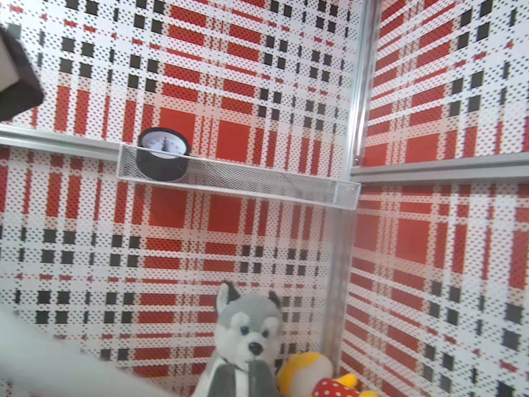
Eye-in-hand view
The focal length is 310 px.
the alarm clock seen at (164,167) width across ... 78 mm
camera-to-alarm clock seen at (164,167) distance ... 495 mm
